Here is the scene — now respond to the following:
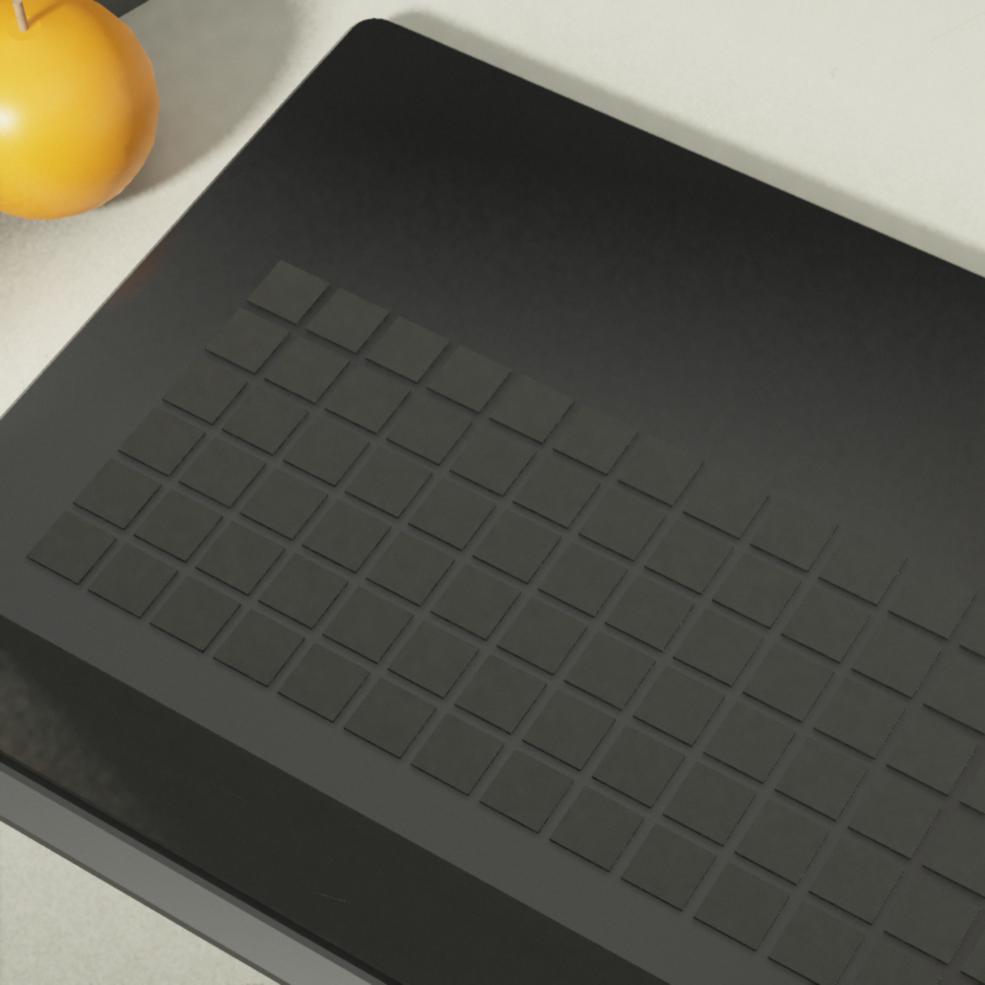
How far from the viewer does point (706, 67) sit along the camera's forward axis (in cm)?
76.2

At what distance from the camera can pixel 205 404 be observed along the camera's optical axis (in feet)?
2.24

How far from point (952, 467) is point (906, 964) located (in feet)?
0.45

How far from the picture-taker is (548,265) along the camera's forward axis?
2.317 ft

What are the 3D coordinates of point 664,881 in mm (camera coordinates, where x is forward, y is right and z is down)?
(599, 39, 88)

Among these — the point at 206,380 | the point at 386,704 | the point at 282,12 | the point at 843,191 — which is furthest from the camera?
the point at 282,12

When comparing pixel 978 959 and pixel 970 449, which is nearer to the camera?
pixel 978 959

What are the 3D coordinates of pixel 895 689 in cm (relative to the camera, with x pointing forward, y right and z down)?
(62.6, 9.5, 4.7)

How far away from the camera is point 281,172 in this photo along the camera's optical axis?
2.390ft

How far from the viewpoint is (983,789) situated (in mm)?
610

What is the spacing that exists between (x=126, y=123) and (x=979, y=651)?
0.868ft

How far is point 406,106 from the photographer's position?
0.74 metres

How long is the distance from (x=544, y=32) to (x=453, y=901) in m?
0.33

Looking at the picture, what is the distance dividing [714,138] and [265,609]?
20.1cm

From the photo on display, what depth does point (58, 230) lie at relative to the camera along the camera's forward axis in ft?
2.41

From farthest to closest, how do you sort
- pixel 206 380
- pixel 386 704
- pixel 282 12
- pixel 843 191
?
pixel 282 12 → pixel 843 191 → pixel 206 380 → pixel 386 704

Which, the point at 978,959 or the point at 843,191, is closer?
the point at 978,959

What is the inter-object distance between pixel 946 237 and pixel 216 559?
0.727 ft

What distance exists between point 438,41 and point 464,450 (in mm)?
146

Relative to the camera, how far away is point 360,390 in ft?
2.24

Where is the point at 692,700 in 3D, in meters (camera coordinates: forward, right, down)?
(0.626, 0.047, 0.049)

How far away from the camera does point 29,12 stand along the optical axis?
2.307 feet

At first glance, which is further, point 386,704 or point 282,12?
point 282,12
